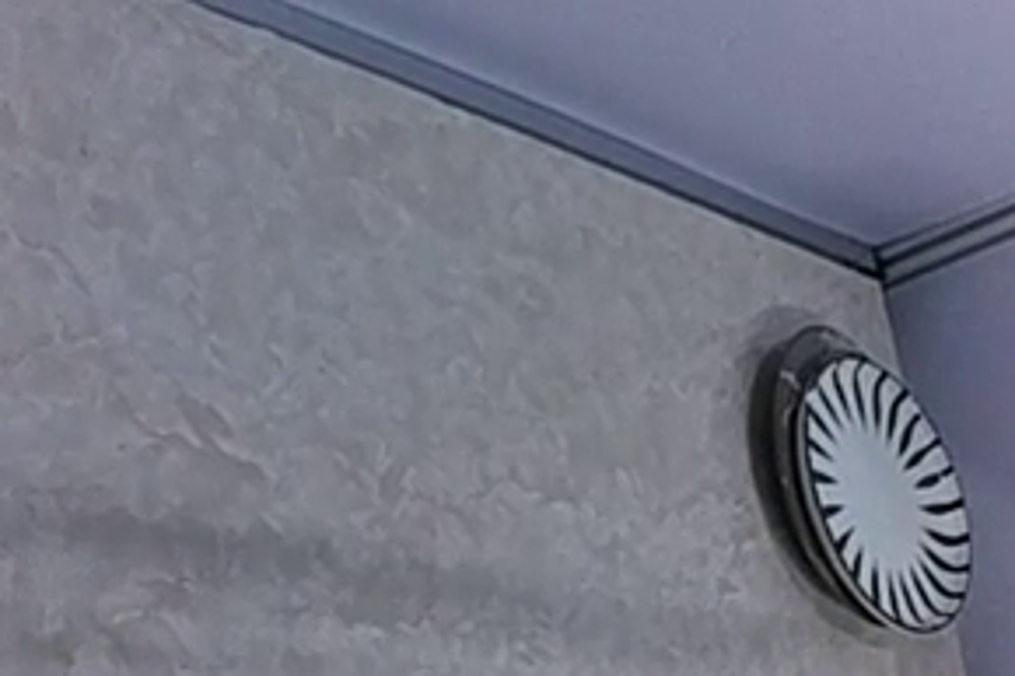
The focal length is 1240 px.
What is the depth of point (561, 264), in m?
0.69
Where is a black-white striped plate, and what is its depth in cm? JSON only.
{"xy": [880, 492], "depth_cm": 84.4}
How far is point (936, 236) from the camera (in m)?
1.06
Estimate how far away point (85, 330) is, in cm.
44.2
